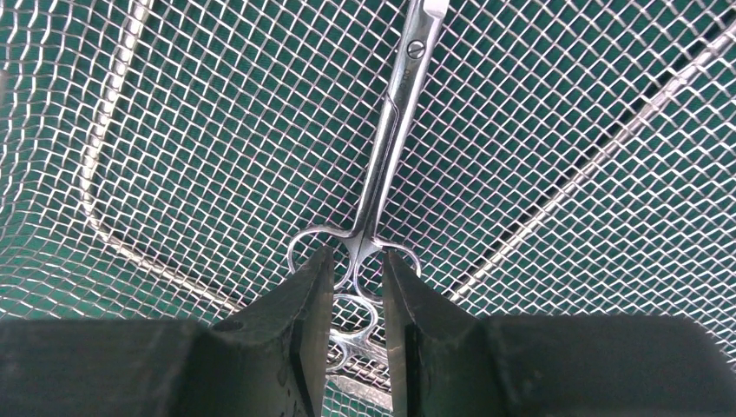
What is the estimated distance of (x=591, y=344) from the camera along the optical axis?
0.109ft

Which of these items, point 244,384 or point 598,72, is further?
point 598,72

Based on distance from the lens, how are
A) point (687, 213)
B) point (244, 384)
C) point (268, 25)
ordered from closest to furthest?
point (244, 384)
point (268, 25)
point (687, 213)

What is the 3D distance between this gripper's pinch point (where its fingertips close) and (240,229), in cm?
4.9

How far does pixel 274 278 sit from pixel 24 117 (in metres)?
0.11

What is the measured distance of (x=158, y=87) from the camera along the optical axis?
128mm

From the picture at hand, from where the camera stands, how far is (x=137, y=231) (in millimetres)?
156

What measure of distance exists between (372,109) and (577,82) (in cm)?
6.8

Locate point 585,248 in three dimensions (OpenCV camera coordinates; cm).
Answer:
(9.1, 1.5, 15.2)

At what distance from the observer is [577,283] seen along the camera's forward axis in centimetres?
16.1

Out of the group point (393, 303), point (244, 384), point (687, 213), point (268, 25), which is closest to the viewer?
point (244, 384)

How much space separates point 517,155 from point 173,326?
0.422 feet

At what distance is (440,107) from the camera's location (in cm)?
12.8

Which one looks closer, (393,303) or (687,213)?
(393,303)

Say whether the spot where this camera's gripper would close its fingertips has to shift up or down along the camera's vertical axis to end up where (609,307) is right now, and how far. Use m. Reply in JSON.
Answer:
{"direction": "down", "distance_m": 0.024}

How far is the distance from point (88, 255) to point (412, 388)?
0.535 feet

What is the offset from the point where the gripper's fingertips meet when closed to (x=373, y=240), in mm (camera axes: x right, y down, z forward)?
(7, -7, 0)

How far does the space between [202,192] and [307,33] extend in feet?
0.24

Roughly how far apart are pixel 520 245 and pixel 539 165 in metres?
0.04

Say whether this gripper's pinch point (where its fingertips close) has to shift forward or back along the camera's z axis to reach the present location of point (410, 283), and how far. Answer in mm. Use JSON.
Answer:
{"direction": "back", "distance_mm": 46}

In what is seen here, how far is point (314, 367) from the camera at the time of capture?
0.288ft

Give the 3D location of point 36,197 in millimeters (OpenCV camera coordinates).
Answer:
(-132, -6, 150)

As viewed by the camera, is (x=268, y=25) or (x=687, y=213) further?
(x=687, y=213)

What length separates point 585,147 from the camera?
0.436 ft

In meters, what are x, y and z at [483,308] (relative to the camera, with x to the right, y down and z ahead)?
(0.054, 0.043, 0.168)

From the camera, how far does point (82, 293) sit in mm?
154

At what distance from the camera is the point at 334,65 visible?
12.3 centimetres
